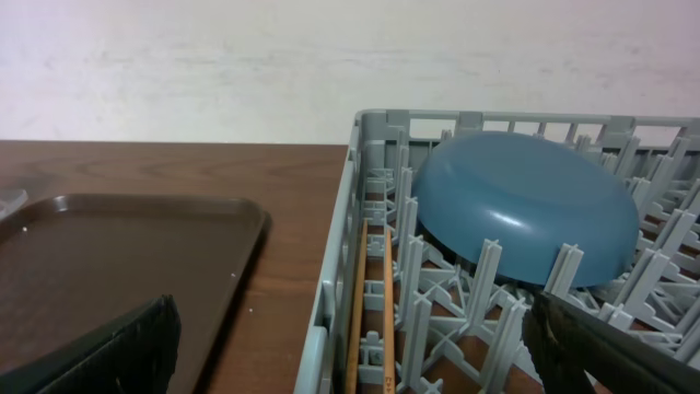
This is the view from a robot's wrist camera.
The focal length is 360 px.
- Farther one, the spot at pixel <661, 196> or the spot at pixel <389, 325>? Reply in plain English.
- Measured from the camera, the farther of the spot at pixel <661, 196> and the spot at pixel <389, 325> is the spot at pixel <661, 196>.
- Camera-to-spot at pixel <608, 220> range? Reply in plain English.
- From the viewpoint of this photo, the spot at pixel <608, 220> is 10.4 inches away.
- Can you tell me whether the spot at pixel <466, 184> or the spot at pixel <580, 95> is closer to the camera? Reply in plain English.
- Out of the spot at pixel <466, 184> and the spot at pixel <580, 95>, closest to the camera is the spot at pixel <466, 184>.
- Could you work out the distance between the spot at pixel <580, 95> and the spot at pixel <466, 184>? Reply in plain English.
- Between the spot at pixel <580, 95> and the spot at pixel <466, 184>, the distance is 15.4 inches.
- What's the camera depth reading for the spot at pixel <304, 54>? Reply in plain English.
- In this image, the depth of the spot at pixel <304, 54> is roughly 21.1 inches.
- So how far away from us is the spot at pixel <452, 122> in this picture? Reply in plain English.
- Measured from the camera, the spot at pixel <452, 122> is 21.3 inches away.
